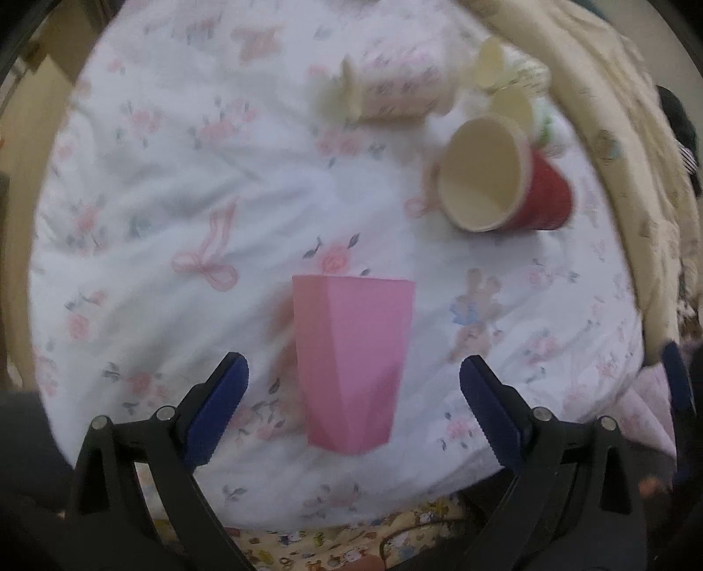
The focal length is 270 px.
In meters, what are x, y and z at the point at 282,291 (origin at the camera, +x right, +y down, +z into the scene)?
(-0.044, 0.006, 0.164)

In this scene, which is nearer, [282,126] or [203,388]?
[203,388]

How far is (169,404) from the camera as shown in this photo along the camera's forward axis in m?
0.136

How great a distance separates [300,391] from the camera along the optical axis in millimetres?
163

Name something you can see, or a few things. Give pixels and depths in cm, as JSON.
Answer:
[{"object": "pink faceted cup", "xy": [354, 365], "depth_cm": 12.2}, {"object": "floral bed sheet", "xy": [176, 185], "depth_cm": 14.7}]

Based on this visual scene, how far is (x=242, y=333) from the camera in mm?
154

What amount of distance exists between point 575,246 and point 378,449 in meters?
0.301

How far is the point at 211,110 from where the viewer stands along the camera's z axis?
0.502 ft

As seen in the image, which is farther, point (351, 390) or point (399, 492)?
point (399, 492)

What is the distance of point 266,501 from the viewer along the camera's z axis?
13.7 centimetres

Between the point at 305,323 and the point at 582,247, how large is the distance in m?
0.328

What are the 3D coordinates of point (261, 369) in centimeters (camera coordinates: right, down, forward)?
(-5.7, 5.5, 15.6)

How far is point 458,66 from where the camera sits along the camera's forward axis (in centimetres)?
21.9

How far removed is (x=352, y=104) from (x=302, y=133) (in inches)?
1.73

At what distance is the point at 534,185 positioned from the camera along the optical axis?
13.6 cm

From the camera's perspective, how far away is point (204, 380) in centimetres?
14.4

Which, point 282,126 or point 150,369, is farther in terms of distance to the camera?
point 282,126

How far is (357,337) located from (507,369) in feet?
0.554
